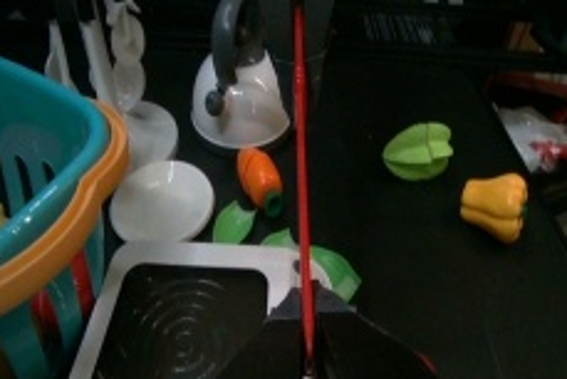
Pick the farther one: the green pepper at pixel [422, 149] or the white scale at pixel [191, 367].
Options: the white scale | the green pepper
the green pepper
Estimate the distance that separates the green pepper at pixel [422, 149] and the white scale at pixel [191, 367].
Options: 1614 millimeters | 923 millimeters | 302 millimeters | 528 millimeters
302 millimeters
